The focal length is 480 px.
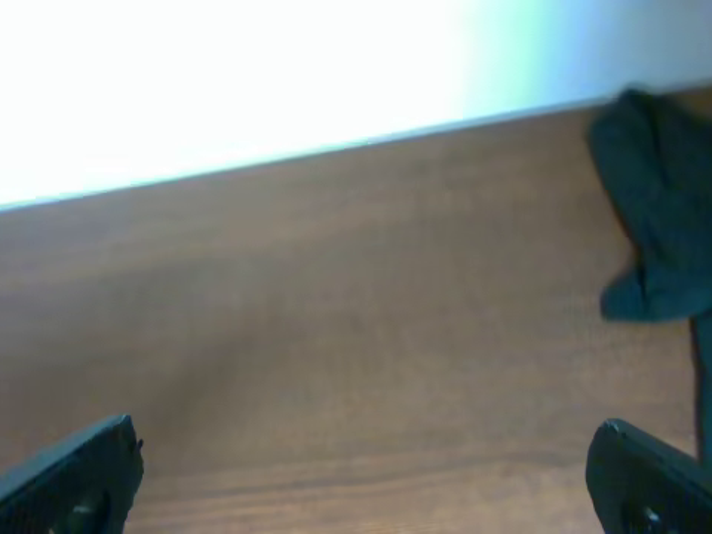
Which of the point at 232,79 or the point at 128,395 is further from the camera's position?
the point at 232,79

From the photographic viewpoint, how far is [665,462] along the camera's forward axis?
7.3 cm

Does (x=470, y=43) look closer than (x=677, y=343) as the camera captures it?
No

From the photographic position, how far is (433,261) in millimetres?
494

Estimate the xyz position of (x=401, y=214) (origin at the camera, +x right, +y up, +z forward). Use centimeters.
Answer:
(5.2, 6.0, 54.6)

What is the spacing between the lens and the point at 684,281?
42.2 centimetres

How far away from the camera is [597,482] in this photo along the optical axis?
0.301 feet

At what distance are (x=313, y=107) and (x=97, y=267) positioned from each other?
0.315 metres

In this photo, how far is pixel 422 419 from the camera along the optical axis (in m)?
0.392

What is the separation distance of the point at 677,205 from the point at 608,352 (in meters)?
0.195

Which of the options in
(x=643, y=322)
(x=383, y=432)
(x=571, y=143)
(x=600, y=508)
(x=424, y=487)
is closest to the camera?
(x=600, y=508)

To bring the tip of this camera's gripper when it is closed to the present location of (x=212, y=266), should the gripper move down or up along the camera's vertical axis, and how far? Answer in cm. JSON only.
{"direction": "up", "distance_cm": 3.5}

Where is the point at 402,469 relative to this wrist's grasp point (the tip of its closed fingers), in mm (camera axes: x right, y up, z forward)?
(35, -121, 275)

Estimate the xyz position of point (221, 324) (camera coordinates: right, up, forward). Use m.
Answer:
(-0.133, -0.057, 0.482)

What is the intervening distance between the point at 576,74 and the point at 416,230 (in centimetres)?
29.3

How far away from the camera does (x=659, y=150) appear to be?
0.545m

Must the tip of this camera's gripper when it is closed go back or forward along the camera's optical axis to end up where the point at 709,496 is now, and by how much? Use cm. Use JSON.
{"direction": "back", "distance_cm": 3.1}

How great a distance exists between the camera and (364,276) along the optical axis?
0.495 m

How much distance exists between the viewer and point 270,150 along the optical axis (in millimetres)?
619

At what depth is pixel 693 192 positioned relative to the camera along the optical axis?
49.5cm

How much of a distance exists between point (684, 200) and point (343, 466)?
16.96 inches

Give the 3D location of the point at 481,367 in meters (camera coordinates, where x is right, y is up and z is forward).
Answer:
(0.108, -0.086, 0.414)

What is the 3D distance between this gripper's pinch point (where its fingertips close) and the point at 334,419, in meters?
0.322

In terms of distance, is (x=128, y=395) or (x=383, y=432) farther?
(x=128, y=395)

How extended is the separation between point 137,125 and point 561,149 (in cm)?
51.0

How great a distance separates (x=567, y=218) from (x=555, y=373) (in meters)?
0.186

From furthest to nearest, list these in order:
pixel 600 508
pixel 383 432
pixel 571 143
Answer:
pixel 571 143 > pixel 383 432 > pixel 600 508
